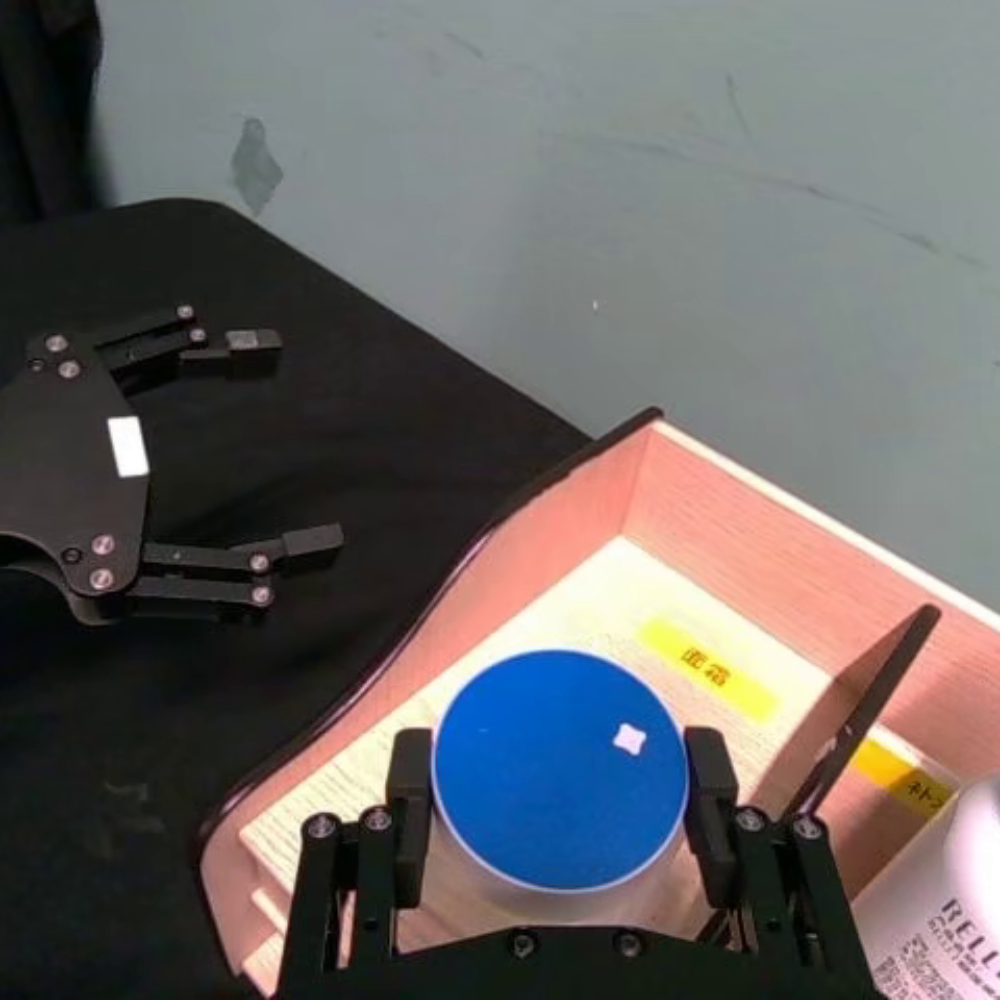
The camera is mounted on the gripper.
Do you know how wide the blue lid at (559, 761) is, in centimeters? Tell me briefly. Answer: The true width of the blue lid at (559, 761) is 4.6 cm.
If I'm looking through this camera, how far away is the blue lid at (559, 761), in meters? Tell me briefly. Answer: The blue lid at (559, 761) appears at a camera distance of 0.150 m.
